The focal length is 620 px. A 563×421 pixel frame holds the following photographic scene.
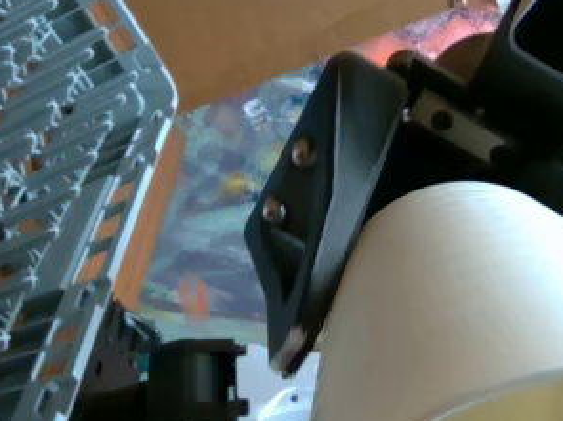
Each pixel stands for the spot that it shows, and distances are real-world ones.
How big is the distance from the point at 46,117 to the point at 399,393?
0.558 meters

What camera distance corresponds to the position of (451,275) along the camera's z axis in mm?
91

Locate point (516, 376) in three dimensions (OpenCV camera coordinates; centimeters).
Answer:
(2.5, 1.7, 6.3)

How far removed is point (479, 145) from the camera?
177 mm

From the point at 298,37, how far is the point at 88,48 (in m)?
0.300

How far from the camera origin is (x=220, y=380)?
441 millimetres

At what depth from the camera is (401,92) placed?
15.4 cm

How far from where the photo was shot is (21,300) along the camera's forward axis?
0.467 m

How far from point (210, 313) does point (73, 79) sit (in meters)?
0.626

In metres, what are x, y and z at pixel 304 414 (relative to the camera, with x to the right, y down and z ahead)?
(0.017, 0.147, 0.437)

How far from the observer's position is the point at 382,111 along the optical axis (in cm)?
14.9

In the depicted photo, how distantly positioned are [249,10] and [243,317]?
56.3cm

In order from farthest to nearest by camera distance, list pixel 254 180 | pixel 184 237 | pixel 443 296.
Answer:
pixel 184 237 > pixel 254 180 > pixel 443 296

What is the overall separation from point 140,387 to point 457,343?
425mm

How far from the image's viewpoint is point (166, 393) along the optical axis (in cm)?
43.3

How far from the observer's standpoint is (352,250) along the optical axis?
13.0 centimetres

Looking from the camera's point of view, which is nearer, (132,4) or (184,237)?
(132,4)

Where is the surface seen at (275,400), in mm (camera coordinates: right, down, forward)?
(-4, 136, 433)

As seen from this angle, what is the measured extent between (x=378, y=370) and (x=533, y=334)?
0.066 ft

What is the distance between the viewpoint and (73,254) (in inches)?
19.94

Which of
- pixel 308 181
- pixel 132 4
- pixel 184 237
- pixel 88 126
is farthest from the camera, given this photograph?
pixel 184 237

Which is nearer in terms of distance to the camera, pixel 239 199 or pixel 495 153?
pixel 495 153

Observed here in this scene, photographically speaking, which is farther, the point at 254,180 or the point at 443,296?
the point at 254,180
